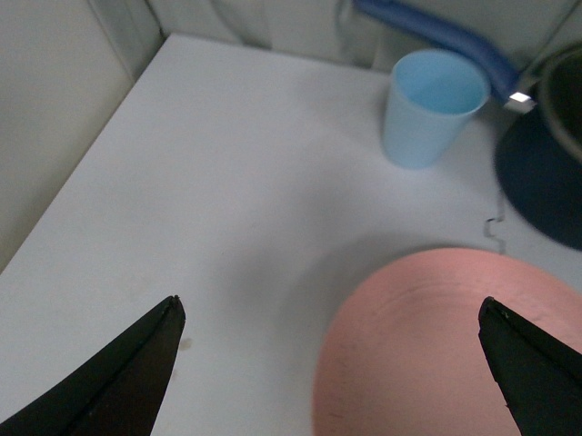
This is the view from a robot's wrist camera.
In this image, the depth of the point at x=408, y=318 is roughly 0.29m.
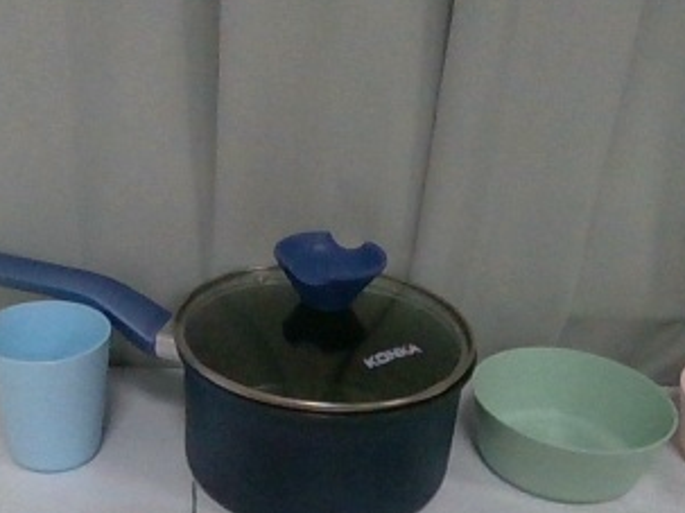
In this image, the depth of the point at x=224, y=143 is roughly 0.54m.
